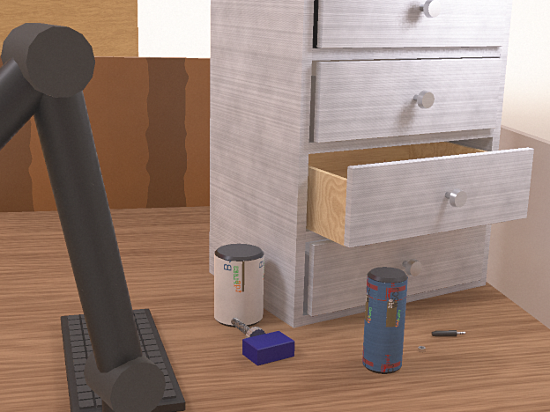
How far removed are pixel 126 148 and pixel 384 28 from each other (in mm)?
825

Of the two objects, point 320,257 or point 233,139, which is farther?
point 233,139

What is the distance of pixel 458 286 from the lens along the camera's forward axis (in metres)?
1.38

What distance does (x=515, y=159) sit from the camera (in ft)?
4.08

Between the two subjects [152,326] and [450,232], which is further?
[450,232]

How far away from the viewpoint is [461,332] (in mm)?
1199

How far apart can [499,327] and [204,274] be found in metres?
0.51

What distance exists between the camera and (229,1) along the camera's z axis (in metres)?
1.28

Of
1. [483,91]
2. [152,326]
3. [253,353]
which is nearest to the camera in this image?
[253,353]

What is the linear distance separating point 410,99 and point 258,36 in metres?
0.24

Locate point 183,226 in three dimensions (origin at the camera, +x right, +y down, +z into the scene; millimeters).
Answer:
(-192, 44, 1725)

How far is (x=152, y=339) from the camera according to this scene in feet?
3.71

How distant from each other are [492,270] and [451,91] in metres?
0.73

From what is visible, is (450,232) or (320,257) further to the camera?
(450,232)

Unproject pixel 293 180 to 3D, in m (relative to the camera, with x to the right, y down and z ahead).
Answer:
(0.027, -0.037, 1.171)

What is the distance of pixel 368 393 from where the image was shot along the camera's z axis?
40.22 inches

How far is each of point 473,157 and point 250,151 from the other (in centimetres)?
33.9

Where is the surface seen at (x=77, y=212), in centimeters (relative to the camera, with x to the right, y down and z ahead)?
(-17.7, 0.6, 73.5)

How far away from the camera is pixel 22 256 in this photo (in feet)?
4.96

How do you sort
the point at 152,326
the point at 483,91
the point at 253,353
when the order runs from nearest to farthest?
the point at 253,353
the point at 152,326
the point at 483,91

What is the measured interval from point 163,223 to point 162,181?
143mm

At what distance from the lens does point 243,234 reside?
1.32 metres

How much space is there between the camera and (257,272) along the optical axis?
120.3cm
